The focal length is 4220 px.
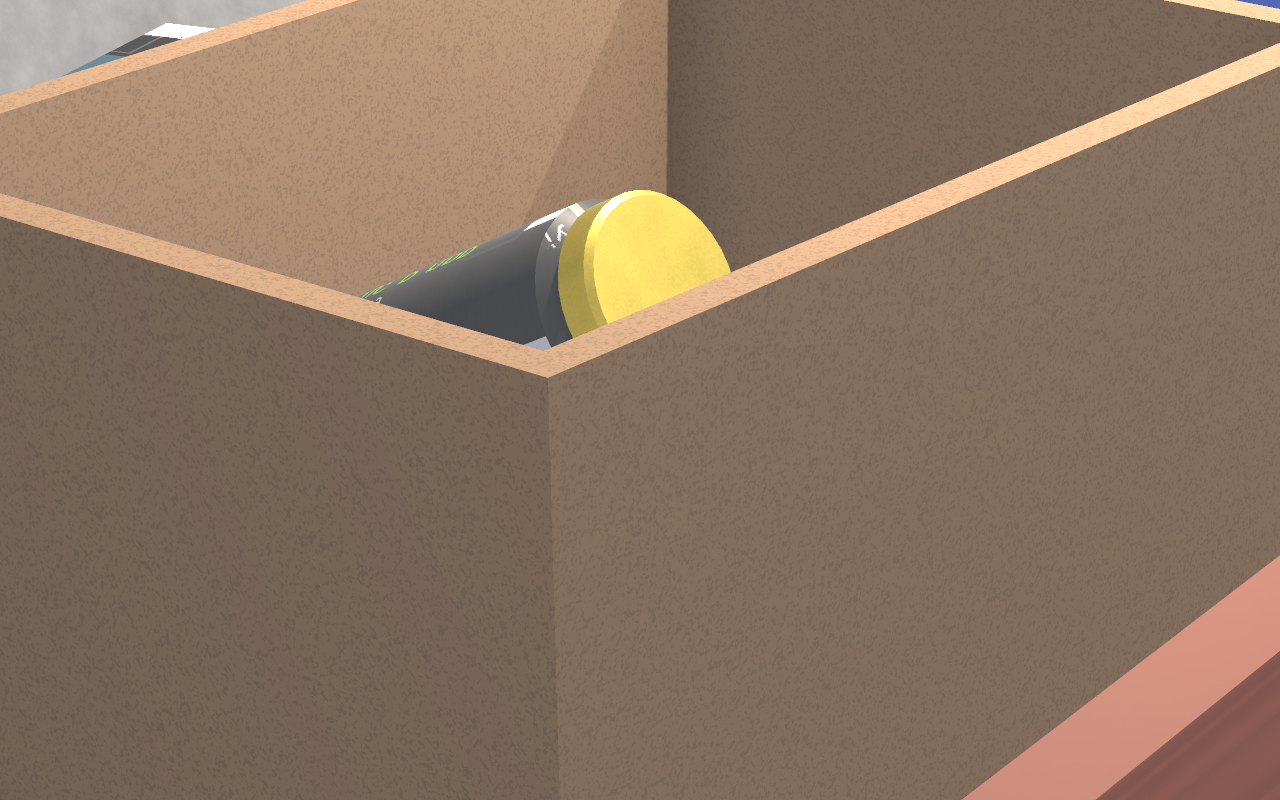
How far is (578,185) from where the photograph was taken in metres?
1.53

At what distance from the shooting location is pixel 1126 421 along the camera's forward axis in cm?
130.4

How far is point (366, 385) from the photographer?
1130 millimetres

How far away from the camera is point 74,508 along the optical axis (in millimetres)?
1229

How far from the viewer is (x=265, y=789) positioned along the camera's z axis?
3.965 ft

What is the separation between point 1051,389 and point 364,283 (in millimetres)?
287

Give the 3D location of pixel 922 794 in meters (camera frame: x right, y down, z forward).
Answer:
(0.085, 0.118, 1.263)

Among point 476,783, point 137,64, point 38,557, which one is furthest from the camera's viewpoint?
point 137,64

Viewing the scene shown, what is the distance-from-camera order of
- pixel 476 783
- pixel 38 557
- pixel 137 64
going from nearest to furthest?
pixel 476 783, pixel 38 557, pixel 137 64

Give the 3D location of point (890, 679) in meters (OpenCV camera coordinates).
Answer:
(0.073, 0.082, 1.236)

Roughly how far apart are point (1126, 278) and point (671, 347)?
21.8 cm

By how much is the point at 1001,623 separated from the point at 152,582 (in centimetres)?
25.7

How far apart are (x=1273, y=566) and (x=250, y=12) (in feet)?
13.44

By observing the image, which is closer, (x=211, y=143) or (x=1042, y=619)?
(x=1042, y=619)

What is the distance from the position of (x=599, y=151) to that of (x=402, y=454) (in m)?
0.42

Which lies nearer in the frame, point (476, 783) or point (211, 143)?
point (476, 783)

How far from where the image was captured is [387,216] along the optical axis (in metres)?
1.45

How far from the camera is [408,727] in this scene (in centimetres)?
115.9

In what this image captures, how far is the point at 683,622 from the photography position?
1152 mm

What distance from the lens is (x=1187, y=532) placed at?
4.420 ft

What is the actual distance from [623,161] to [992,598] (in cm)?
33.1

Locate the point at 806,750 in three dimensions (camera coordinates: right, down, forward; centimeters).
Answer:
(4.8, 10.1, 121.1)

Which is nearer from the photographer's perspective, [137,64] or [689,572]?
[689,572]
